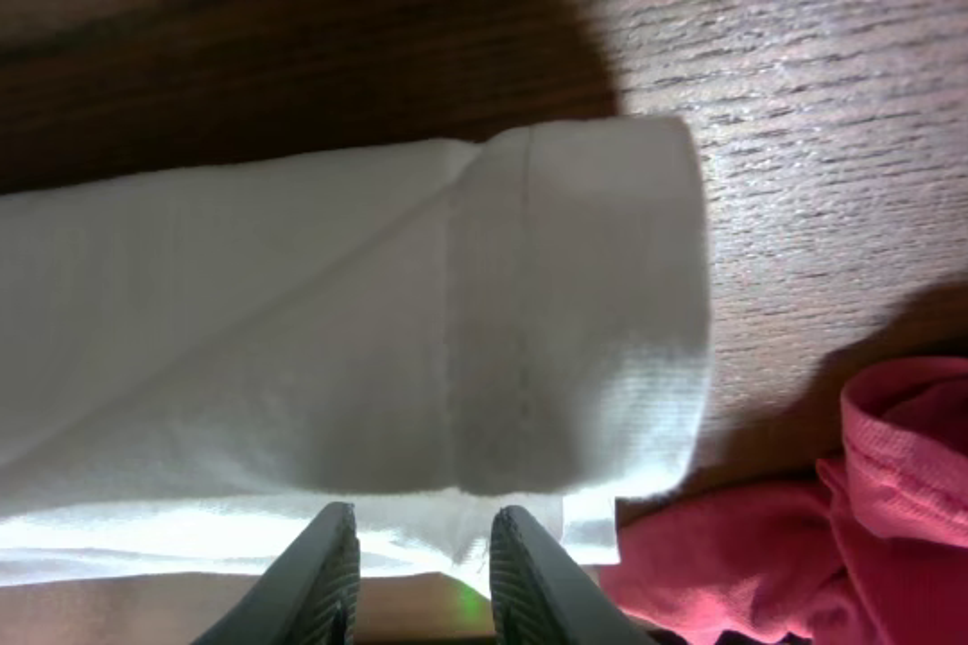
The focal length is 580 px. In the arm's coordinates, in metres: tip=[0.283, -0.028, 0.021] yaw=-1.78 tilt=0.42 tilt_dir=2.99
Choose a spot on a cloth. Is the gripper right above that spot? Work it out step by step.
Cloth: pixel (852, 558)
Where the gripper would land: (419, 375)
Offset right in the image: about 0.099 m
Offset up in the image: about -0.041 m
Image right, in the arm's axes = (cos(yaw), sin(yaw)) = (cos(-1.78), sin(-1.78)) = (-0.208, -0.978)
Image up, in the arm's axes = (-sin(yaw), cos(yaw)) = (0.978, -0.208)
Move = offset right * image right + offset up * image up = 0.099 * (-0.208, -0.978) + (-0.041) * (0.978, -0.208) = (-0.061, -0.088) m
Goal = tip + move = (0.283, -0.028) + (-0.061, -0.088) = (0.222, -0.116) m
Length of the move = sqrt((-0.061)^2 + (-0.088)^2) = 0.107 m
Lined up (within 0.02 m)? 0.107 >= 0.02, so no
